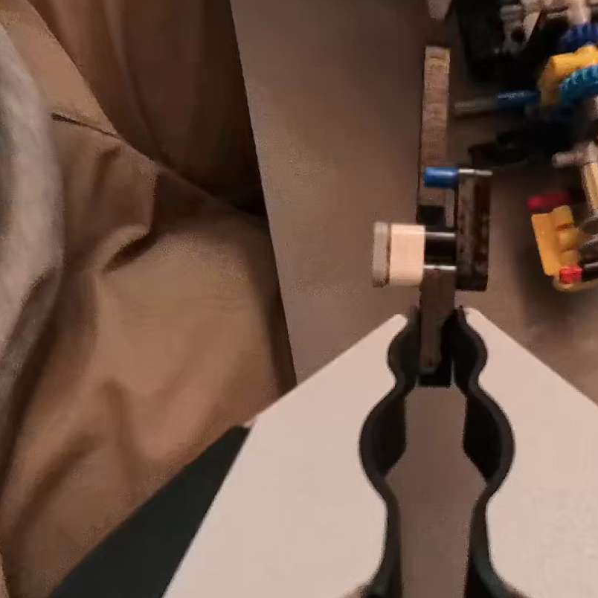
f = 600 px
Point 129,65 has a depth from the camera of 0.33 m.
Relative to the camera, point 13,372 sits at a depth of 0.26 m.
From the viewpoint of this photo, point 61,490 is 0.27 m away.
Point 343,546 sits 0.07 m from the camera.
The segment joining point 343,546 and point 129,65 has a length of 0.30 m.
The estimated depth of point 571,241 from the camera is 0.21 m.
